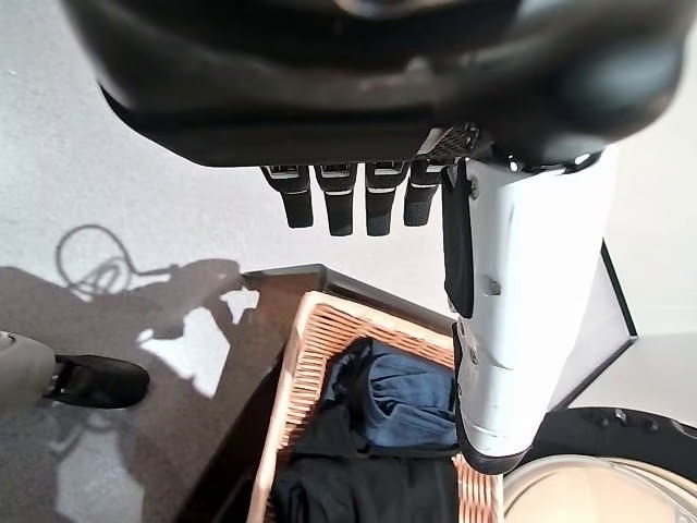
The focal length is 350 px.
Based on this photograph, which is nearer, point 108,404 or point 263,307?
point 108,404

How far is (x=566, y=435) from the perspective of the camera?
0.434 meters

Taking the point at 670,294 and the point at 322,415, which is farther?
the point at 670,294

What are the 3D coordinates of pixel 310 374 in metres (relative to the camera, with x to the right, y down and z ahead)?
(-0.043, 0.103, 0.306)

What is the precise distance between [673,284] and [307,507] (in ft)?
4.714

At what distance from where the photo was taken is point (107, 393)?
426mm

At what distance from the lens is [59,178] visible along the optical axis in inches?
18.67

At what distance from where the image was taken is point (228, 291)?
56.3 centimetres

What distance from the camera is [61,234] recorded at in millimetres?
462

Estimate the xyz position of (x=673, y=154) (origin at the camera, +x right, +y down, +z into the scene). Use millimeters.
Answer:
(980, -320, 1089)

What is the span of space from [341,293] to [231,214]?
361mm

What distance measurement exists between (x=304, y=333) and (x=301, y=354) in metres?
0.033

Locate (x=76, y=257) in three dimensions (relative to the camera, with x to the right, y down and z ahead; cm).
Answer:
(-37.8, 0.2, 46.5)

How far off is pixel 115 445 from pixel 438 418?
42.1 cm

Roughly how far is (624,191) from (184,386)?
143.4cm

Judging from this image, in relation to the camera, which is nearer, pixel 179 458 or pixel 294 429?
pixel 294 429

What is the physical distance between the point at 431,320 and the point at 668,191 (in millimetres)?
1219

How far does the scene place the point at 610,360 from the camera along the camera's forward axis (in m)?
1.149

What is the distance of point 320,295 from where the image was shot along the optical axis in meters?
0.283

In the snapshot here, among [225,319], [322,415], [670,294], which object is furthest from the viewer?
[670,294]

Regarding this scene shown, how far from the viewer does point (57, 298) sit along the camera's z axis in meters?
0.445

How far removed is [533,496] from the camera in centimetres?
39.0

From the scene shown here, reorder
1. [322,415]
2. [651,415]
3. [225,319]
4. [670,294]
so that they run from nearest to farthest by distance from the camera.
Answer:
1. [322,415]
2. [651,415]
3. [225,319]
4. [670,294]
